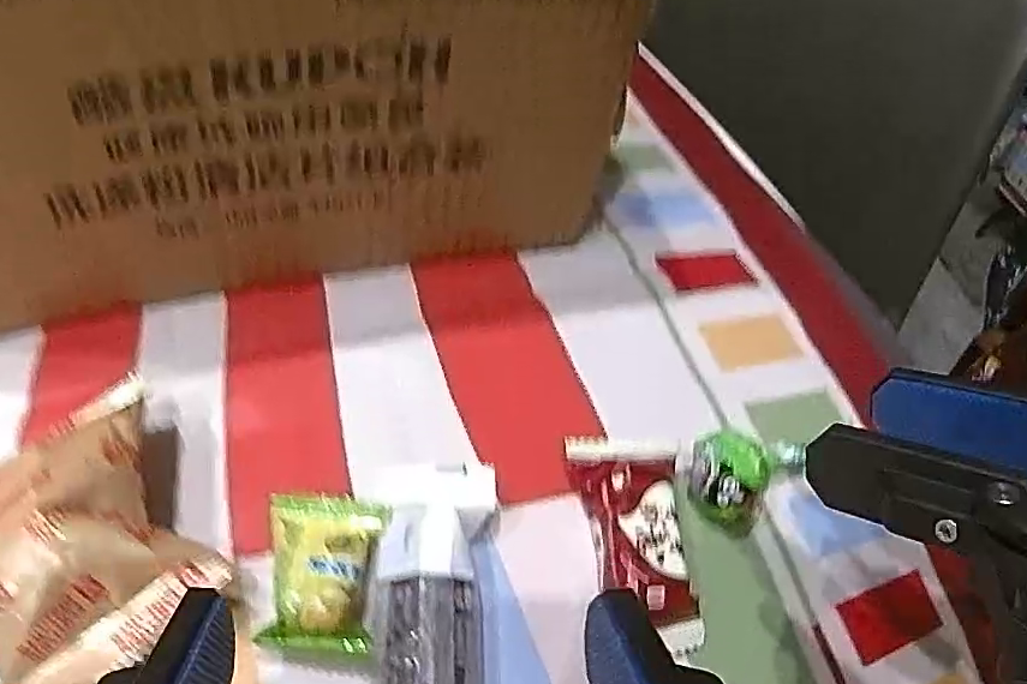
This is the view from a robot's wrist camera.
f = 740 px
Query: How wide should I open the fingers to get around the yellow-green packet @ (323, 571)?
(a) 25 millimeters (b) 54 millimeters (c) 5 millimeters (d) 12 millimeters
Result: a
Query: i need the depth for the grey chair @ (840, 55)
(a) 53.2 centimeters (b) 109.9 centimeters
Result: a
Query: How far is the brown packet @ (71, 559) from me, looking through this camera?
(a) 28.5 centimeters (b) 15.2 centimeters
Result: b
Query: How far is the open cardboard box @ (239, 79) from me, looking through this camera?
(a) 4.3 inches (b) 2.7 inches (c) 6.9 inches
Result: c
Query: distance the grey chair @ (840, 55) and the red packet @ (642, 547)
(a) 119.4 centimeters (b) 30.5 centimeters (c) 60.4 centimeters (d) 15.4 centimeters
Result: c
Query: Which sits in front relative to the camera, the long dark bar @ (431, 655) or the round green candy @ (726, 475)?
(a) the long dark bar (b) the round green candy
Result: a
